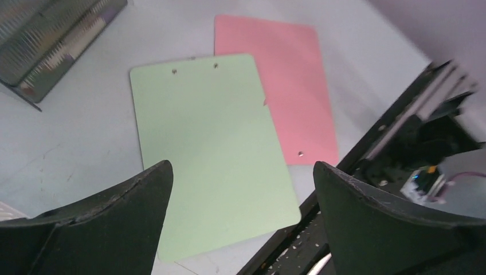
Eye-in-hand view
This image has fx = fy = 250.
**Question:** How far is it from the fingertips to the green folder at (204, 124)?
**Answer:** 26.7 centimetres

